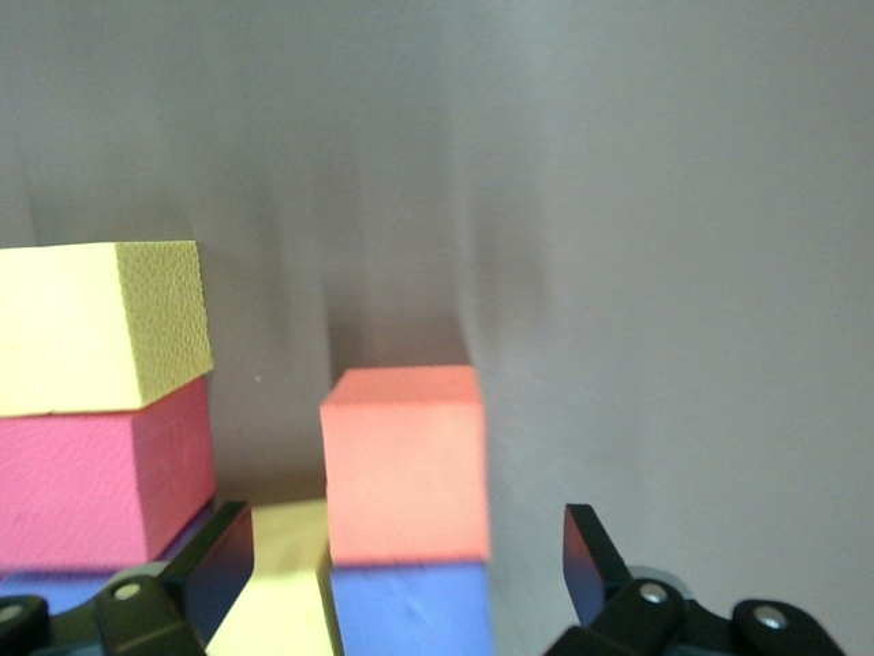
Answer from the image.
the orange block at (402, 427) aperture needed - 6 cm.
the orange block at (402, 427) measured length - 8 cm.
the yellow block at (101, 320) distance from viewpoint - 19 cm.
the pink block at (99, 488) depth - 20 cm.
